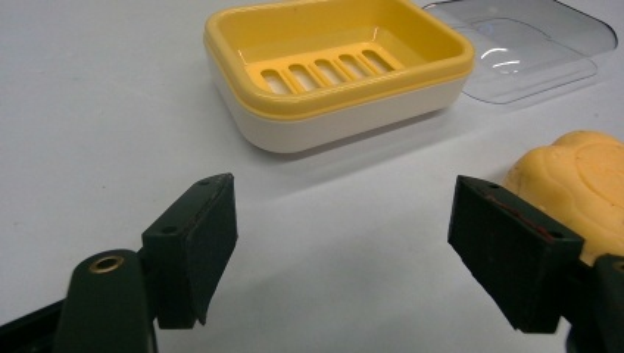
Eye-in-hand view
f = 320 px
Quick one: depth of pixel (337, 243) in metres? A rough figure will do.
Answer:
0.13 m
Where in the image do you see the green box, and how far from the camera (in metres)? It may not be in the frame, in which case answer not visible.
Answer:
not visible
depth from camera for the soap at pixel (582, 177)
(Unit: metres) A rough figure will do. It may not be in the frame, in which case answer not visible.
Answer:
0.12 m
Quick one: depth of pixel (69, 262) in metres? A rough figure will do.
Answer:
0.12 m
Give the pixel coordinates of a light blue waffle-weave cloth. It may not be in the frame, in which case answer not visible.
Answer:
not visible
